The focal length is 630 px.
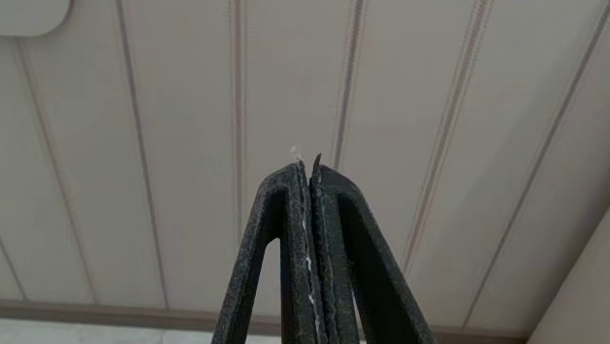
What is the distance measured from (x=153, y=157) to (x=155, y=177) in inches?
1.43

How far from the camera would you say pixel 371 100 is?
30.27 inches

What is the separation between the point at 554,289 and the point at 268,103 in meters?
0.563

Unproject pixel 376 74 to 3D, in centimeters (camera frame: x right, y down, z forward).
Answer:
(8.0, -11.1, 74.3)

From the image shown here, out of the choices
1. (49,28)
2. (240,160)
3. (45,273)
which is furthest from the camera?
(45,273)

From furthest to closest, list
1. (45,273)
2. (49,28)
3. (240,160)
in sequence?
1. (45,273)
2. (240,160)
3. (49,28)

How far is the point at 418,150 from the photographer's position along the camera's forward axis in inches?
32.34

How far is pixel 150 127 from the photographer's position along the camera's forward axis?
0.793 meters

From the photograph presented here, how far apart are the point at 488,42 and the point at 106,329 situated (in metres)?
0.768

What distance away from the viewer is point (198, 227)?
0.924m

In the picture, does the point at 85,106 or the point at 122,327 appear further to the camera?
the point at 122,327

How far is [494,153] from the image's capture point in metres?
0.824

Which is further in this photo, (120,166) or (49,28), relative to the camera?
(120,166)

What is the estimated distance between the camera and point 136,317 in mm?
1065

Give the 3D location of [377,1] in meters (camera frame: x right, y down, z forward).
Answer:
(0.074, -0.177, 0.682)

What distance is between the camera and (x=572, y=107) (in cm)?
77.8

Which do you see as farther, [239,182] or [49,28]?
[239,182]

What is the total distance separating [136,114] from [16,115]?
0.153 m

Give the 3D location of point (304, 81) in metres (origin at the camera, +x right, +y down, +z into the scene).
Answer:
(-0.003, -0.105, 0.749)

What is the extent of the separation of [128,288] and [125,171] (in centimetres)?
26.6

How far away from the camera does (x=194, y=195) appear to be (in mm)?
876

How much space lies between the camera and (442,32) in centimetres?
70.8

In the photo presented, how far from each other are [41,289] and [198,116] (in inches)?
18.75
